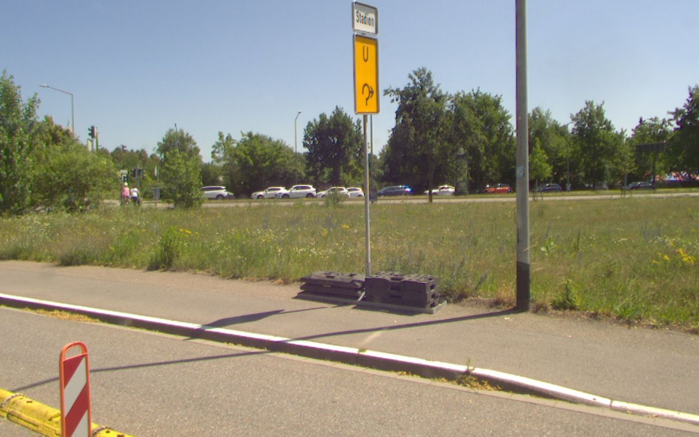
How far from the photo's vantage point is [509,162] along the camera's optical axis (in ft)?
257

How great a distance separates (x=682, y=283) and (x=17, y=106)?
25.4m

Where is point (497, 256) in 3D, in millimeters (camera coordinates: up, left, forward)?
(-693, -2814, 10979)

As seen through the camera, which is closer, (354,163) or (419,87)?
(419,87)

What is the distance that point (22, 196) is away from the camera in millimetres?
23880

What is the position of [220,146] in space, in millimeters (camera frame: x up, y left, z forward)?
(8682, 16194, 70250)

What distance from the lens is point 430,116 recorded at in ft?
145

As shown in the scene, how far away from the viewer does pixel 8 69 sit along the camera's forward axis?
23449mm

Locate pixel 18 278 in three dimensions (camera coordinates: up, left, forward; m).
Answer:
(-0.95, 5.49, 9.25)

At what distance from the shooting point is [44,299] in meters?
7.60

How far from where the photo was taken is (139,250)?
35.0 ft

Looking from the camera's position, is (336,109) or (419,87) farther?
(336,109)

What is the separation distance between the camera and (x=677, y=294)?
23.4ft

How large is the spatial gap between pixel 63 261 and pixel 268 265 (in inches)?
183

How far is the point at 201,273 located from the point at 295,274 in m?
1.74

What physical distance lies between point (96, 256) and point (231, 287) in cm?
415

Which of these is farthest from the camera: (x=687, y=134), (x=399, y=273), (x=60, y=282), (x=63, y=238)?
(x=687, y=134)

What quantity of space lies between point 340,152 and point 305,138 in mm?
4649

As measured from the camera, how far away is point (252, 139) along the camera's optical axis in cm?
6688

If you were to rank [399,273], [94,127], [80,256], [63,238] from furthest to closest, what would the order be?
[94,127]
[63,238]
[80,256]
[399,273]

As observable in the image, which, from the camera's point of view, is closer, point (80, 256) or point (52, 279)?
point (52, 279)

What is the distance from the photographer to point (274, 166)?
6787 cm

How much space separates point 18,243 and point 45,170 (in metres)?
15.3
